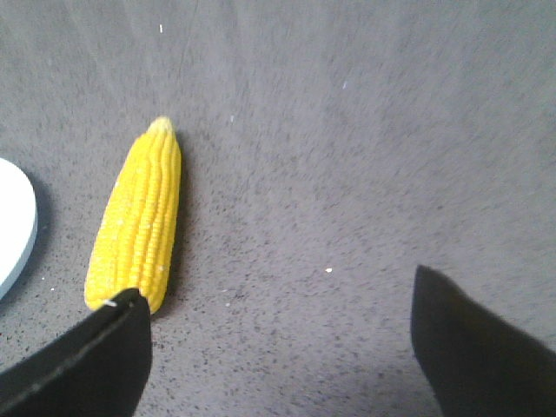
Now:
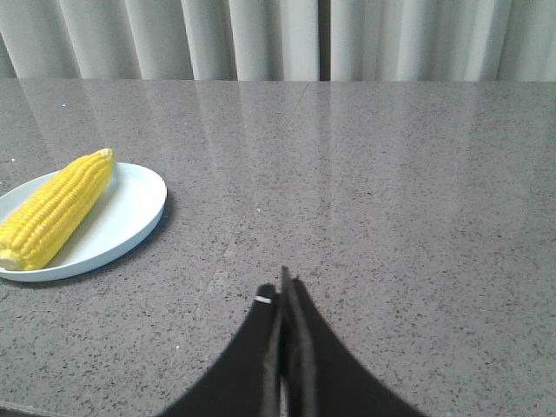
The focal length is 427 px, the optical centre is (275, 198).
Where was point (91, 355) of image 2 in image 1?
out of view
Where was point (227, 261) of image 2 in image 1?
hidden
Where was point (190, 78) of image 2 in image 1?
out of view
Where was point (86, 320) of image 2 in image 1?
out of view
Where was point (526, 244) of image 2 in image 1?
[468, 217]
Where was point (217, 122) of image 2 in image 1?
[91, 52]
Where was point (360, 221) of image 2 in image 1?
[286, 205]
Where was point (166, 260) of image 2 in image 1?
[53, 303]
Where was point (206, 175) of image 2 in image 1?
[88, 151]
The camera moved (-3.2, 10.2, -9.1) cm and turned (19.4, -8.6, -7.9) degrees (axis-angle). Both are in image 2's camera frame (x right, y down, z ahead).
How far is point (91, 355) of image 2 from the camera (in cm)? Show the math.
Same point in image 1: out of view, so can't triangulate
Estimated depth ≈ 30.1 cm
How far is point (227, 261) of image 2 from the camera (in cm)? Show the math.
Same point in image 1: hidden, so can't triangulate
Estimated depth ≈ 37.3 cm
